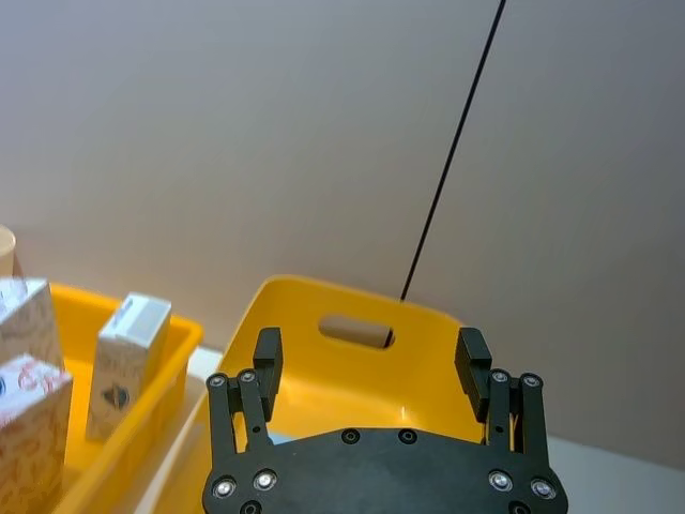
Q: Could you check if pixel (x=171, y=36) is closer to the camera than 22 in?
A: Yes
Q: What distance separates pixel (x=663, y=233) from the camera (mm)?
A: 386 mm
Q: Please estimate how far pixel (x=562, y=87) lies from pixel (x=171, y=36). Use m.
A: 0.334 m
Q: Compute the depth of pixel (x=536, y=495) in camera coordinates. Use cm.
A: 10.6 cm
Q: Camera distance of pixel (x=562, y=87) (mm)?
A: 350 mm
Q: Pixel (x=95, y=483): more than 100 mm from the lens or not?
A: Yes
